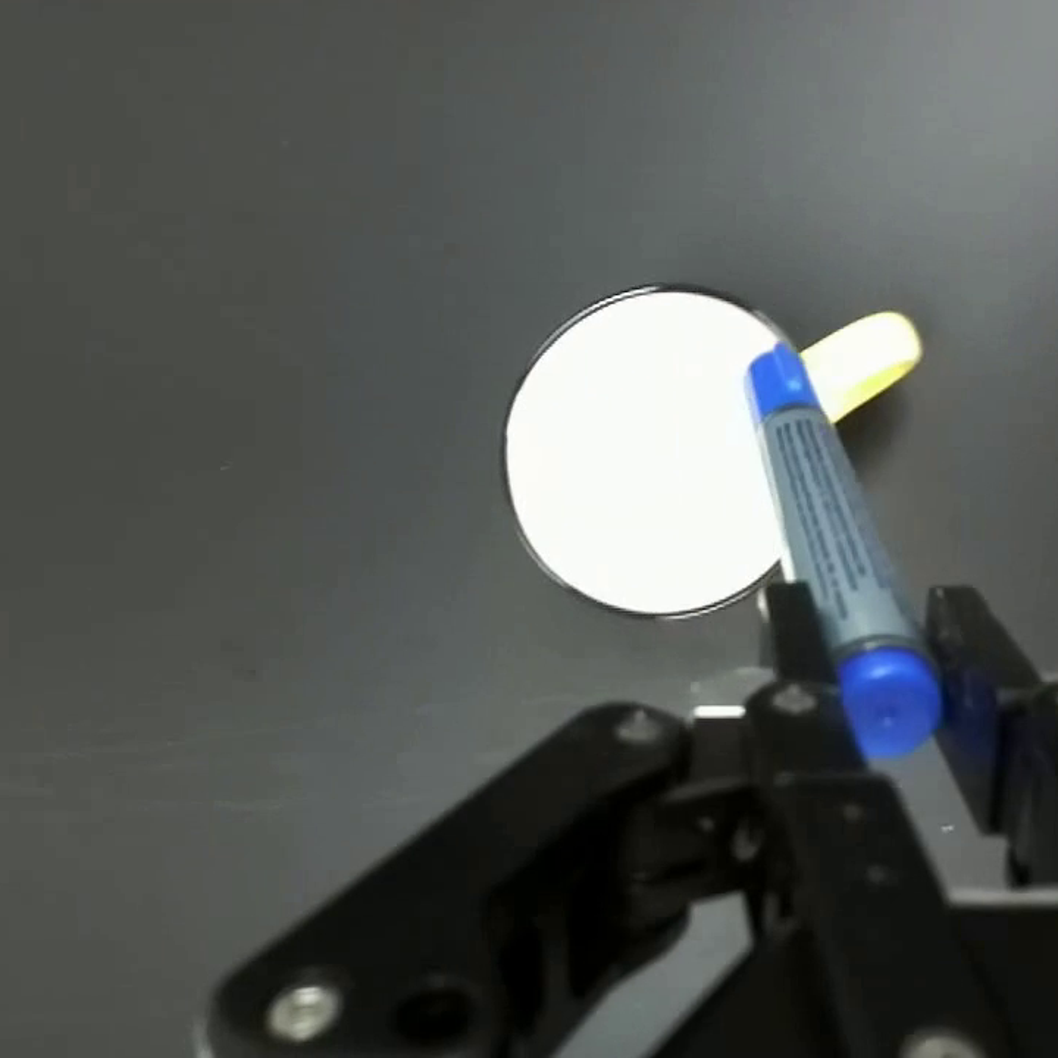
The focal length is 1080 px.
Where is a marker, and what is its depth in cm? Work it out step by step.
Position in the image: (833, 515)
Edge pixels: (785, 572), (876, 534)
Apparent size = sqrt((876 - 785)**2 + (572 - 534)**2) = 99 px
Actual size ~ 1.7 cm
Depth = focal length * actual size / apparent size = 1080 * 1.7 / 99 = 18.5 cm
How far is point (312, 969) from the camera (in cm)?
8.5
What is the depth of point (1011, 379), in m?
0.37
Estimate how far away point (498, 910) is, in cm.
9.3
